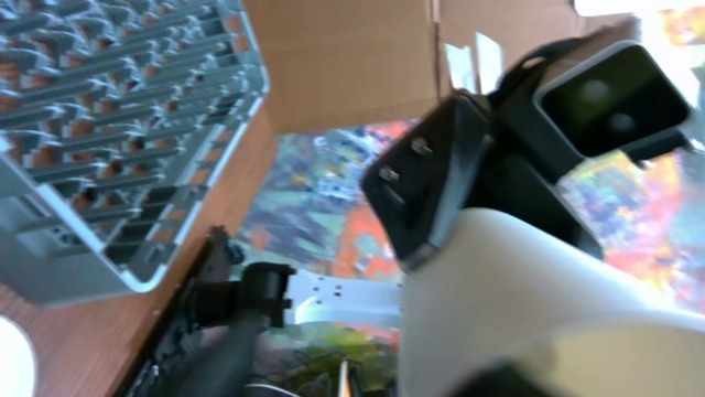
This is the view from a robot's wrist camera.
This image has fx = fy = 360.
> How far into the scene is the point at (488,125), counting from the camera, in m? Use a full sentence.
The point at (488,125) lies at roughly 0.163 m from the camera.
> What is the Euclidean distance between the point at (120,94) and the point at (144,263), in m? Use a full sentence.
The actual distance between the point at (120,94) and the point at (144,263) is close to 0.223 m.
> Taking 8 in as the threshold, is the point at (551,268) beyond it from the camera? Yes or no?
No
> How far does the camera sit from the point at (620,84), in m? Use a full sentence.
Measured from the camera, the point at (620,84) is 0.140 m away.
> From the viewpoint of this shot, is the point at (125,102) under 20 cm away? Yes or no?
No
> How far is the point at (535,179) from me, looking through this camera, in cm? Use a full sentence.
From where the picture was taken, the point at (535,179) is about 16.8 cm away.
